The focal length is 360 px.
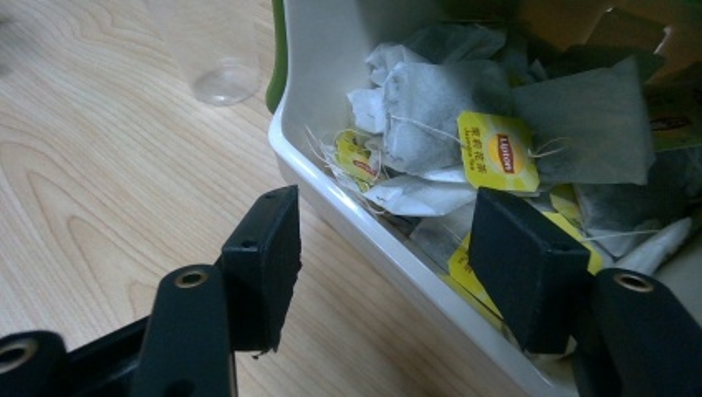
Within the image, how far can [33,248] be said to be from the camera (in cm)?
17.6

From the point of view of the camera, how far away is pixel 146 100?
24.6 cm

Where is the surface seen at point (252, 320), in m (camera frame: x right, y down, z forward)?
(-0.020, 0.025, 0.072)

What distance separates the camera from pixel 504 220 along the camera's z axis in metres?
0.083

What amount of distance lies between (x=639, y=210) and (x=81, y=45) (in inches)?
15.41

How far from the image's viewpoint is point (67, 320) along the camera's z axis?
15.5cm

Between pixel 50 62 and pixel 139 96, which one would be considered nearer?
pixel 139 96

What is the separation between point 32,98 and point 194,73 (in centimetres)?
12.7

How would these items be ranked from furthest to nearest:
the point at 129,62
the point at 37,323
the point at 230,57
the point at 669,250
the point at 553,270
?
the point at 129,62
the point at 230,57
the point at 37,323
the point at 669,250
the point at 553,270

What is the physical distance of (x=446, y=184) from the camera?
0.155 m

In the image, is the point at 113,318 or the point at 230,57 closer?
the point at 113,318

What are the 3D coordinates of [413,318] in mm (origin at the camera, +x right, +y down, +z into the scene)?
(27, 51, 153)

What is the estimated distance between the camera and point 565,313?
7.0 centimetres

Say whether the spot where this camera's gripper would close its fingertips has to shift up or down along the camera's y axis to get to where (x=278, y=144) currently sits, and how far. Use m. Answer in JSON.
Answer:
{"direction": "up", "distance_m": 0.026}

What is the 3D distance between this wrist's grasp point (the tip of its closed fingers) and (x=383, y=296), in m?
0.060

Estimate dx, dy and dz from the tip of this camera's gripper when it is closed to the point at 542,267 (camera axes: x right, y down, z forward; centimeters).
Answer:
(2.8, 0.7, -4.3)

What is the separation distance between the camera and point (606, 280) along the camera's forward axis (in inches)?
2.57

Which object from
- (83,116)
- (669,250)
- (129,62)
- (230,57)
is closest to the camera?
(669,250)

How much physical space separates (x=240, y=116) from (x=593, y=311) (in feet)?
0.714

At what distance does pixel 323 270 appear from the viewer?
16.7cm

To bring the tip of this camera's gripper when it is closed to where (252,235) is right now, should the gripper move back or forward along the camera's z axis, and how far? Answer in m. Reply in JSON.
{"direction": "back", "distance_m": 0.038}

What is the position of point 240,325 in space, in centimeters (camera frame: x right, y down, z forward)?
(-2.2, 2.6, 7.3)

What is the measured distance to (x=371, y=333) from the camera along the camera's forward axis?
150 millimetres

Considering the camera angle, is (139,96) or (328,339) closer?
(328,339)

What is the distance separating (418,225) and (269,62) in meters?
0.183

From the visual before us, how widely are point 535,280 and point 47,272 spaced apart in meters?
0.205
